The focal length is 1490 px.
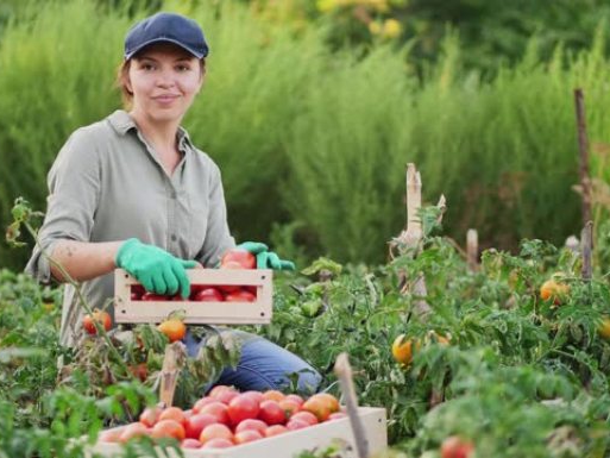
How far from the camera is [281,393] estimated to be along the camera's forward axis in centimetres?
373

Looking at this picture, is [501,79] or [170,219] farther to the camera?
[501,79]

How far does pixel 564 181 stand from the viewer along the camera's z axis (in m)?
7.24

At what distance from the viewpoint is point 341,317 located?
4233 millimetres

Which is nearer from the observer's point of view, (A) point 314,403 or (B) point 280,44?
(A) point 314,403

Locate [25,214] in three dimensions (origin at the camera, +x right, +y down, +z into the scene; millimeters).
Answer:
(-676, -35, 3597)

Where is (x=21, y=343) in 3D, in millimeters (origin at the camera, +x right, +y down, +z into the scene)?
(-761, 307, 4002)

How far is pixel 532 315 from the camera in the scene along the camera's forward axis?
13.3ft

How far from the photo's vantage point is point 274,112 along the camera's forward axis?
7.69 meters

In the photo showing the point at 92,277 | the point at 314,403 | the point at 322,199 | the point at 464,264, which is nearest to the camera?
the point at 314,403

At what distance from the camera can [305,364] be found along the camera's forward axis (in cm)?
407

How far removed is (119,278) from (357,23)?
30.4ft

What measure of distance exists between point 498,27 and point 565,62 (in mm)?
964

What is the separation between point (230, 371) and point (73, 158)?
741mm

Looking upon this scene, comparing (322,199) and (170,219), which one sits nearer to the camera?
(170,219)

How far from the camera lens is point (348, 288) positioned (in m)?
4.25

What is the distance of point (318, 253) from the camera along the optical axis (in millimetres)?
7518

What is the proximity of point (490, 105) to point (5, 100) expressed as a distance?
8.11ft

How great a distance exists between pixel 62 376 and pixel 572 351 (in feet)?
4.59

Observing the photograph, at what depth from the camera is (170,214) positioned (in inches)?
171

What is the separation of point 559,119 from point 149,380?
13.6ft

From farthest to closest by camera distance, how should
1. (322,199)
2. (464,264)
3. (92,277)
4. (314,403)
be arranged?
1. (322,199)
2. (464,264)
3. (92,277)
4. (314,403)

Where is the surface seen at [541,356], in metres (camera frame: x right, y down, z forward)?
(0.60, 0.32, 3.81)
